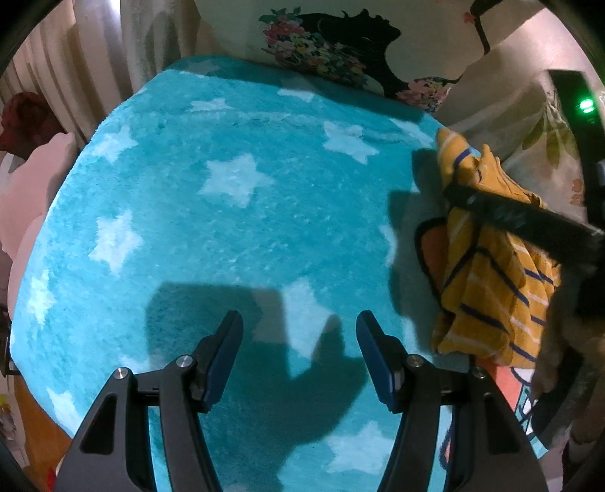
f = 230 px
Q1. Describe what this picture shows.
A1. Two dark gripper fingers reach over a turquoise surface patterned with pale stars, with a crumpled yellow striped cloth on the right and a pale fabric with flowers and a black figure at the top.

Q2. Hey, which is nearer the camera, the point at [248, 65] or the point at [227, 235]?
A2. The point at [227, 235]

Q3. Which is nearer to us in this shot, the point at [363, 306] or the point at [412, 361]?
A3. The point at [412, 361]

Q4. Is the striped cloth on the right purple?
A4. No, the striped cloth is yellow.

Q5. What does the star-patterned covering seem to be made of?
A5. It seems to be made of soft, fuzzy fabric.

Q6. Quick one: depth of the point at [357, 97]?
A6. 9 inches

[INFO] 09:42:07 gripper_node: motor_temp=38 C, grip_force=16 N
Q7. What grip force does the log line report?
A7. The log line reports a grip force of 16 N.

